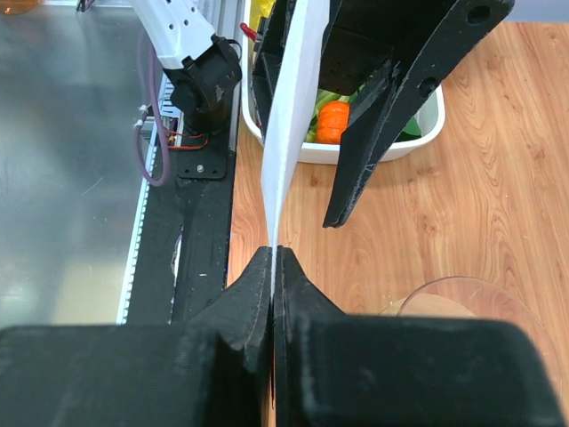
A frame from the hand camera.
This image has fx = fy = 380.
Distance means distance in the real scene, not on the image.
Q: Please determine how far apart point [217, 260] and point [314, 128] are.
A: About 0.227 m, straight-line.
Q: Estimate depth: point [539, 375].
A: Depth: 0.032 m.
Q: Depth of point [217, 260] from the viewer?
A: Depth: 0.501 m.
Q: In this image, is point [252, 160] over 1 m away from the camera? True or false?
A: false
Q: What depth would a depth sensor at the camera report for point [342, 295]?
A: Around 0.491 m.
